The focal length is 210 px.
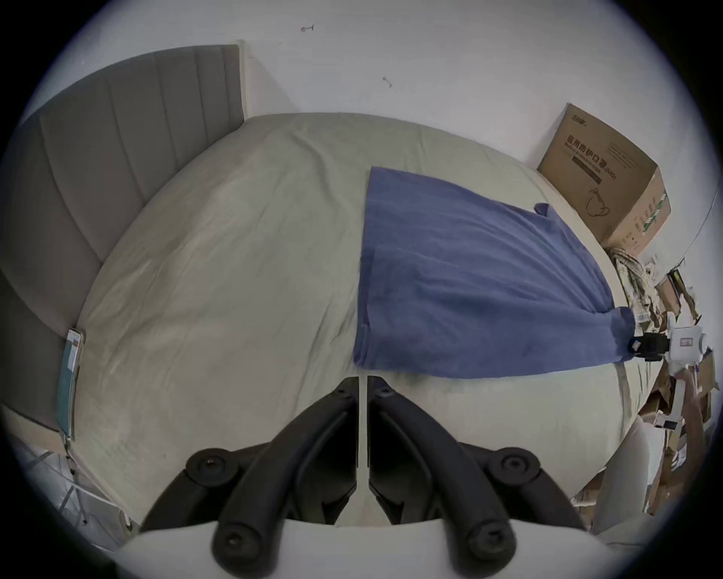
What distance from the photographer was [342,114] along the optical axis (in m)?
0.66

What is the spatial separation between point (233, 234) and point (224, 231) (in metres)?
0.02

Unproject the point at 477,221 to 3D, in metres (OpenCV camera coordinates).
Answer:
(0.198, -0.119, 0.321)

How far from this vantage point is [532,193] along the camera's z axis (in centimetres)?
50.4

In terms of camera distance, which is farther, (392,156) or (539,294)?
(392,156)

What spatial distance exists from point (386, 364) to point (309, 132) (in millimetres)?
612

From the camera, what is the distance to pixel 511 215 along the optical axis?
13.55 inches

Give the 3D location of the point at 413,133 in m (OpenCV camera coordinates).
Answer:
(0.173, -0.528, 0.583)

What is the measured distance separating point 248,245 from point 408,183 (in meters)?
0.29

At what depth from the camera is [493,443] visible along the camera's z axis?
138mm

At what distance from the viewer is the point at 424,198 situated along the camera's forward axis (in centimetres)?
33.2

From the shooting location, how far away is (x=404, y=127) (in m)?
0.62

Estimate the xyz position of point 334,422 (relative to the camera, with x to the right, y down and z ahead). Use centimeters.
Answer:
(-1.0, 5.0, 7.1)

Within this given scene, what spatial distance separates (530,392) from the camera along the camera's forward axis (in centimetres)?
16.8

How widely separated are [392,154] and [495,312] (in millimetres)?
414

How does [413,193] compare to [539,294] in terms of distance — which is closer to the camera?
[539,294]

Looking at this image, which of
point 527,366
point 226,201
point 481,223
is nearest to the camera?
point 527,366

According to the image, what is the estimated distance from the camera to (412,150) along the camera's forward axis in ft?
1.54

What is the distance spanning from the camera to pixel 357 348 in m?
0.18

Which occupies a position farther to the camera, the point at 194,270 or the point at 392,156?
the point at 392,156

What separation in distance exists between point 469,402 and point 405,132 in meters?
0.76

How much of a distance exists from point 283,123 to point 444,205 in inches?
24.68

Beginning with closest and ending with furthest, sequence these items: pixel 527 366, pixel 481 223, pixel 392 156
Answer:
1. pixel 527 366
2. pixel 481 223
3. pixel 392 156
